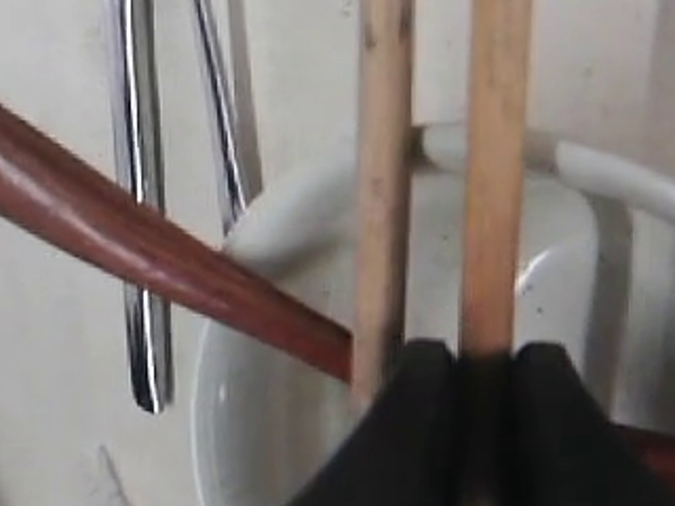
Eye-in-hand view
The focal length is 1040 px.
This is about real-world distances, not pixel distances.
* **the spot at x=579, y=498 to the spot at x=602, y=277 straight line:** 9cm
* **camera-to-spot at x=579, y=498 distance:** 8cm
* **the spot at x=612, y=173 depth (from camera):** 11cm
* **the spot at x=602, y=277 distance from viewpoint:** 17cm
